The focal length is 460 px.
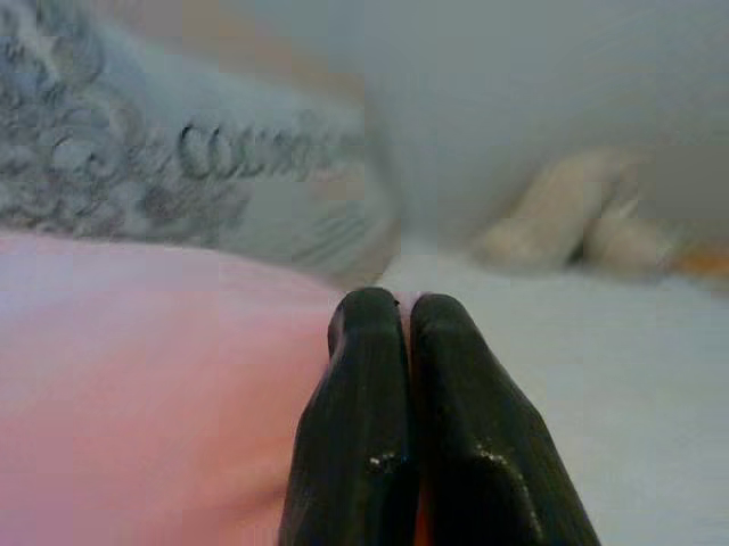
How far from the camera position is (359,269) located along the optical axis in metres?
0.88

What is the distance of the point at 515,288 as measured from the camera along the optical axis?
95.7 cm

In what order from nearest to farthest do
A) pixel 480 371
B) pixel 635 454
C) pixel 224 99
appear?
pixel 480 371 → pixel 635 454 → pixel 224 99

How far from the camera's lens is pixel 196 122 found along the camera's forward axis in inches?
20.11

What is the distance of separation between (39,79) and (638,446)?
638mm

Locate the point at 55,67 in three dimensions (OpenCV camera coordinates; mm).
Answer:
(-245, -160, 365)

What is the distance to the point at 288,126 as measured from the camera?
718mm

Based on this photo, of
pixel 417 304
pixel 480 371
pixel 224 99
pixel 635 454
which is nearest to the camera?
pixel 480 371

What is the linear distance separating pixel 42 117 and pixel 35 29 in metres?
0.07

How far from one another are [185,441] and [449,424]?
5.7 centimetres

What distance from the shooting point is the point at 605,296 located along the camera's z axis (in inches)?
36.21

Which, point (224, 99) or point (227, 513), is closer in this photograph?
point (227, 513)

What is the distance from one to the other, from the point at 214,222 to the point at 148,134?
11.8 centimetres

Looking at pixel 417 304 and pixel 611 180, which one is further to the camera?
pixel 611 180

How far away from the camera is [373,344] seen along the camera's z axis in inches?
2.82

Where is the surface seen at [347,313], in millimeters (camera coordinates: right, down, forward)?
(-3, 8, 82)

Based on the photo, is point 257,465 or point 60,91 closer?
point 257,465

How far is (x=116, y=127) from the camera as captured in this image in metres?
0.41

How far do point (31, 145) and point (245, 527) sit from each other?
37.3cm

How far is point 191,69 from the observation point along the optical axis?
52.3 cm

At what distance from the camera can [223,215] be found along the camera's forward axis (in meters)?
0.54

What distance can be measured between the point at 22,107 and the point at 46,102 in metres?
0.02

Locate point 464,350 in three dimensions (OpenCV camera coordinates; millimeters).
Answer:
(15, 13, 72)
